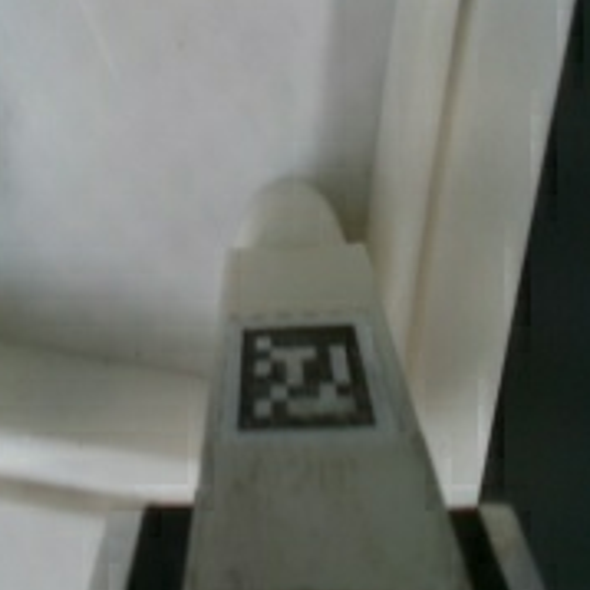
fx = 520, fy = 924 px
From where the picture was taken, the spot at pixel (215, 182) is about 0.133 m away.
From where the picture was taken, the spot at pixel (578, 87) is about 0.137 m away.
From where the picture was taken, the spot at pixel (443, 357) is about 0.119 m away.
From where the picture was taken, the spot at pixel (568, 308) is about 0.150 m away.
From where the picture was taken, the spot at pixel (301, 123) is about 0.132 m away.
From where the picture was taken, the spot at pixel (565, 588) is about 0.169 m away.
